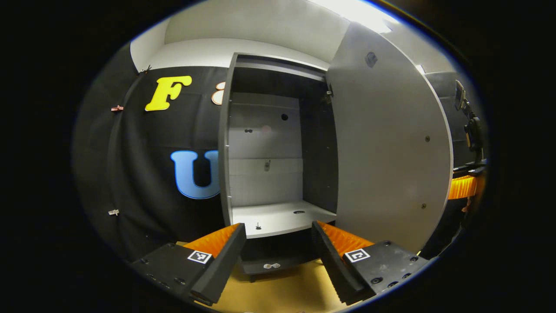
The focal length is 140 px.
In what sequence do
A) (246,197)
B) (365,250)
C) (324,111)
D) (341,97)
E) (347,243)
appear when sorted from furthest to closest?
1. (246,197)
2. (324,111)
3. (341,97)
4. (347,243)
5. (365,250)

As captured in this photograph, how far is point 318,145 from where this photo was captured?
0.560m

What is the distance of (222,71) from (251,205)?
101.9cm

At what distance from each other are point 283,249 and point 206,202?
489mm

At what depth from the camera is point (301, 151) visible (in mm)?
699

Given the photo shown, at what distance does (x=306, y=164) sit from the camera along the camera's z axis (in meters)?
0.662

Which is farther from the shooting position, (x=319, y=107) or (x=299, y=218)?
(x=319, y=107)

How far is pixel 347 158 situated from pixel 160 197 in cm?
93.9

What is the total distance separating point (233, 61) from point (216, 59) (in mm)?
825

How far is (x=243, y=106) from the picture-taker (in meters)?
0.617

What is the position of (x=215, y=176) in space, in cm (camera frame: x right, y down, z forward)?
(-32.9, 10.8, 69.9)

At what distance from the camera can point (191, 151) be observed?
25.91 inches

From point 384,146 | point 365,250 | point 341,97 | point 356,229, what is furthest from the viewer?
point 341,97

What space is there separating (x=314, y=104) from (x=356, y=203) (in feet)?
1.594

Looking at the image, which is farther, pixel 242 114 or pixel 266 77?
pixel 242 114

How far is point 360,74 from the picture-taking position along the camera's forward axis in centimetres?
29.5

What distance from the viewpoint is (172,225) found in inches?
22.73

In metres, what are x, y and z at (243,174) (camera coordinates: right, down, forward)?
(-0.145, 0.082, 0.606)

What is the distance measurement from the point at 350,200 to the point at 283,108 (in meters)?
0.576

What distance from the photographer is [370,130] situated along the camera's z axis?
30.7 centimetres

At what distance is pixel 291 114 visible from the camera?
693 mm

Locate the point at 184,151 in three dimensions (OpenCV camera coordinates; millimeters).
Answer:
(-497, -42, 643)

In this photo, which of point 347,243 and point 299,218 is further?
point 299,218
